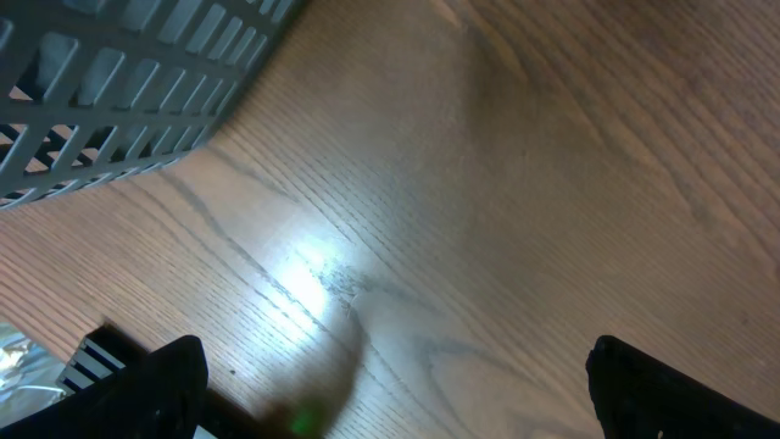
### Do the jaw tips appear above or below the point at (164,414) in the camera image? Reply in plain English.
In the camera image, the jaw tips are above the point at (164,414).

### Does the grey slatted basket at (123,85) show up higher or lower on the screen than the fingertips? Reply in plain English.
The grey slatted basket at (123,85) is higher in the camera image.

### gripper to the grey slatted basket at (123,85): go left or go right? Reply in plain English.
Left.

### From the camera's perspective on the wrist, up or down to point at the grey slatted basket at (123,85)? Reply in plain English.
Up from the camera's view.

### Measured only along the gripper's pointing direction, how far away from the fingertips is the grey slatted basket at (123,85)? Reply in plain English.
Approx. 10.6 cm.

